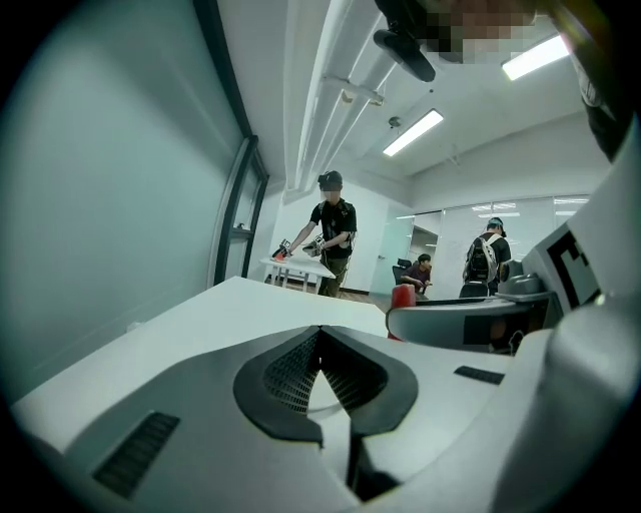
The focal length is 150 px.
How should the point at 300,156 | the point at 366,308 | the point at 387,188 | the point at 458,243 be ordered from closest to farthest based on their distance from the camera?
the point at 366,308 → the point at 300,156 → the point at 458,243 → the point at 387,188

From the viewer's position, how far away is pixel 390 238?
359.2 centimetres

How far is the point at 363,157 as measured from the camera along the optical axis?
327.9 centimetres

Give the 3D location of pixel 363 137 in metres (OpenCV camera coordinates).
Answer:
(0.858, -2.415, 2.598)

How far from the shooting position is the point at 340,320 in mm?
451

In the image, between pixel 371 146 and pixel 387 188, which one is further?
pixel 387 188

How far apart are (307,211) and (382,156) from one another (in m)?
2.243

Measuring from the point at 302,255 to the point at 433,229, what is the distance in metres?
3.080

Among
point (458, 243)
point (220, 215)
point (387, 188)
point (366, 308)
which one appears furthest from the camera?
point (387, 188)

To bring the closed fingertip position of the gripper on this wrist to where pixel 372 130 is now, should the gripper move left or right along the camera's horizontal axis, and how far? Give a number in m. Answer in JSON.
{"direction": "right", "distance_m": 0.963}

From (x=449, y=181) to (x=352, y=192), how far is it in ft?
7.318

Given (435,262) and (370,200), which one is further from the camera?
(370,200)

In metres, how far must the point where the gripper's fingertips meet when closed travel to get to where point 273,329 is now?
0.265

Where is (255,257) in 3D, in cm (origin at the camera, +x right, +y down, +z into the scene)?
(-94.7, 2.5, 209.8)

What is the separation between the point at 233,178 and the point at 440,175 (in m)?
4.073

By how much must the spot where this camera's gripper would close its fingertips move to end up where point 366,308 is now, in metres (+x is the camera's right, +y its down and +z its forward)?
(0.177, 0.165, 0.483)

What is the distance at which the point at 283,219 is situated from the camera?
3.099 metres

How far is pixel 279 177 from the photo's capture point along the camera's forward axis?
1.973 m

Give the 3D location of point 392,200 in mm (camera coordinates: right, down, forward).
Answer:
(1795, -1380, 3518)

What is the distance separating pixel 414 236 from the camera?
3602 millimetres

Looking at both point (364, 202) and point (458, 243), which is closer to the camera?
point (458, 243)

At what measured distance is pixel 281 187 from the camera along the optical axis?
2033 millimetres

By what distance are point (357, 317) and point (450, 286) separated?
10.155ft

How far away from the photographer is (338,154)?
10.367 feet

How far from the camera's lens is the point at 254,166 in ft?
4.853

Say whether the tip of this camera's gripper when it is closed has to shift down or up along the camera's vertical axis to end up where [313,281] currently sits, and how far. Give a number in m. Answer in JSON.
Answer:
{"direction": "down", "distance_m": 0.520}

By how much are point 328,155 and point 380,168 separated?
2.508m
